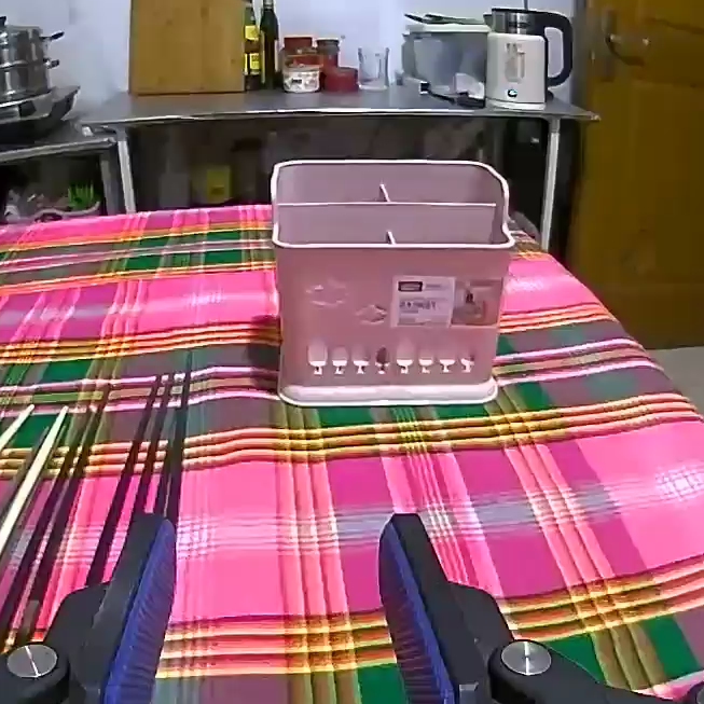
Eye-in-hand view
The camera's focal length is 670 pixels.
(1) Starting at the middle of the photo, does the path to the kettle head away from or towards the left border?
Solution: away from
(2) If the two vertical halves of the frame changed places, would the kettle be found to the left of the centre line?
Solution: yes
